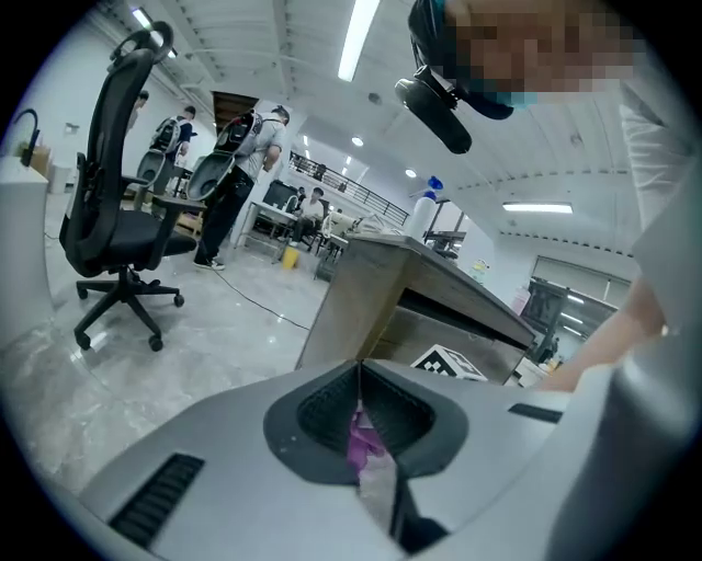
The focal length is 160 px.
Question: Is the surface at column 310, row 322 located more distant from the camera compared to the surface at column 368, row 133? Write 1 for yes and 0 for no.
Answer: 0

Question: What is the distance between the camera and the surface at column 412, row 346? (in metres) Reply in plain English.
Answer: The camera sees the surface at column 412, row 346 at a depth of 0.27 m.

Question: I'm wondering how far the surface at column 310, row 322 is from the surface at column 368, row 133. (in metres) Reply in plain English.
Answer: The surface at column 368, row 133 and the surface at column 310, row 322 sit about 3.16 m from each other.

Question: How far away from the viewer does the surface at column 456, row 345 sit? (in metres) Reply in plain English.
Answer: The estimated depth of the surface at column 456, row 345 from the camera is 0.31 m.

Question: distance from camera to the surface at column 261, row 279? (in metres) Reply in plain English.
Answer: The depth at the surface at column 261, row 279 is 1.65 m.

